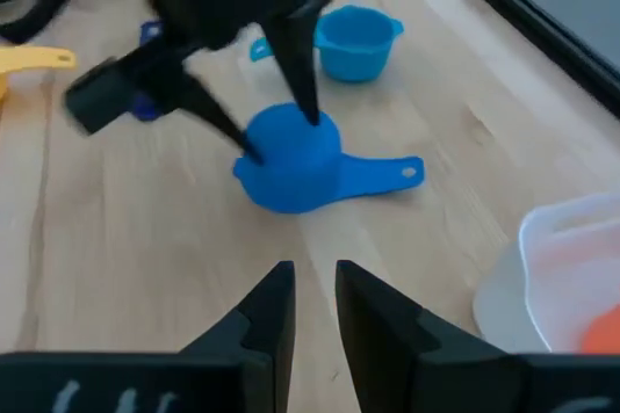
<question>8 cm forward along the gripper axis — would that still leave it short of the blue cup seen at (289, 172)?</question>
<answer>yep</answer>
